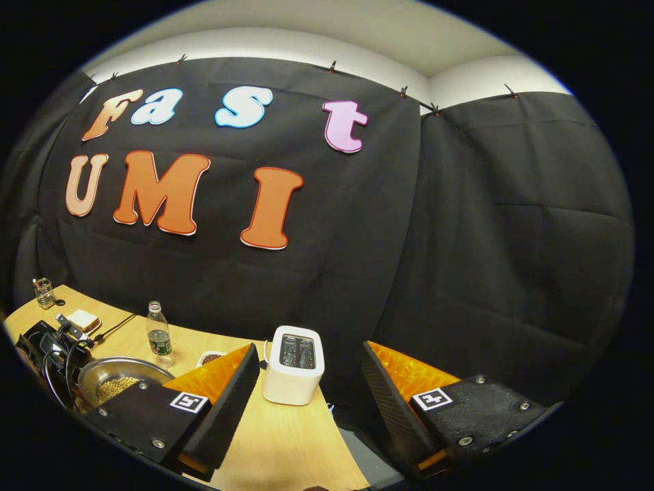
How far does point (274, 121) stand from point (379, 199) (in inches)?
19.73

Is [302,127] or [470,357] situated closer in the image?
[470,357]

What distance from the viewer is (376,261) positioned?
80.1cm

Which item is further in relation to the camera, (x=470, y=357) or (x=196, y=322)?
(x=196, y=322)

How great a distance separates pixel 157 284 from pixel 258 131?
712 millimetres

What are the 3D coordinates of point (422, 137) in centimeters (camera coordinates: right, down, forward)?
(47.3, -59.1, 86.8)

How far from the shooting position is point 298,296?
2.512 ft

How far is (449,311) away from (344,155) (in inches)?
28.40

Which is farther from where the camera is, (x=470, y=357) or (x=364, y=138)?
(x=364, y=138)

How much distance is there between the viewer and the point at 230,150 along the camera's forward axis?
0.608 m

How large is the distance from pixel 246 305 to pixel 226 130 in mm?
699

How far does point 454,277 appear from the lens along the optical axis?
640 mm

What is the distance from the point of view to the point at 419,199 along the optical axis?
2.762ft

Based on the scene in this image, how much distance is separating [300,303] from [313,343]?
0.979 ft

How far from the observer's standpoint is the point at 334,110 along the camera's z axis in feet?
2.279

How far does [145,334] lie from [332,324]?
2.207 ft

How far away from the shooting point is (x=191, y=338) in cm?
51.3

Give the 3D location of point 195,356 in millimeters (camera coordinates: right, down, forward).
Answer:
(-349, 345, 440)

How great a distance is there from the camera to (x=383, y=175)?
0.782 m

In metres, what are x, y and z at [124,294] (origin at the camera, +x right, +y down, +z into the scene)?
(-0.773, 0.213, 0.543)

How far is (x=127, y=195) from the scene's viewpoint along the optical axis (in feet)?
1.613
